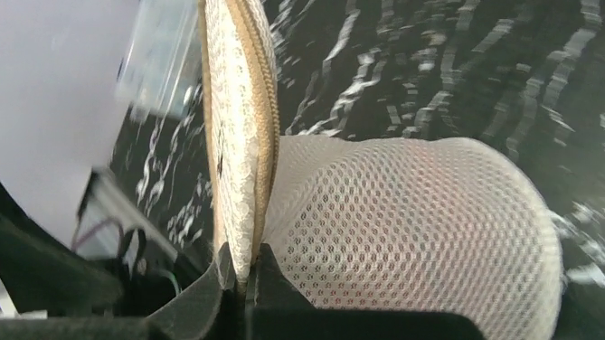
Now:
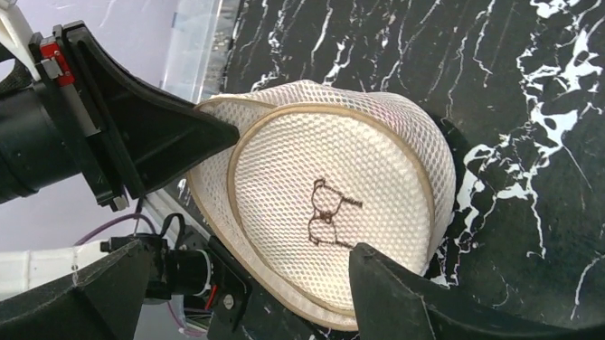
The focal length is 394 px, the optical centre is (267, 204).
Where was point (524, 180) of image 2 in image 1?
[604, 263]
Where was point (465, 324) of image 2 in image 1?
on the gripper
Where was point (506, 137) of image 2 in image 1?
[584, 208]
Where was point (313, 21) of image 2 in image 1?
[328, 22]
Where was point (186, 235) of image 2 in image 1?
[147, 250]
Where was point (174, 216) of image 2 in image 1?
[135, 230]
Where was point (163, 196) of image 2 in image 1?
[116, 198]
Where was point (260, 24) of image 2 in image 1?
hidden
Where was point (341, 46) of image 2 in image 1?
[365, 59]
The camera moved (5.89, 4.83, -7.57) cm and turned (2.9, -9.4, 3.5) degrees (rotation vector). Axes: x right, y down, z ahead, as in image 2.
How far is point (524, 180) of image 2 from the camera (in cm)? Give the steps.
In image 1: (604, 263)
Lens distortion: small
With the camera's turn undone = (604, 263) rotated by (-2.9, 9.4, -3.5) degrees = (744, 269)
Shift in x = 744 - 524 = 220 px
Pixels from centre = 744 - 267 = 477 px
Depth = (focal length × move right - pixels from centre × move ahead) / shift = (394 × 5.89 - 477 × (-7.57)) / 220 = (2320.66 - (-3610.89)) / 220 = 5931.55 / 220 = 27.0 cm
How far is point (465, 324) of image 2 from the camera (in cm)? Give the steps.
In image 1: it moves with the camera, so can't triangulate
Depth ≈ 6.8 cm
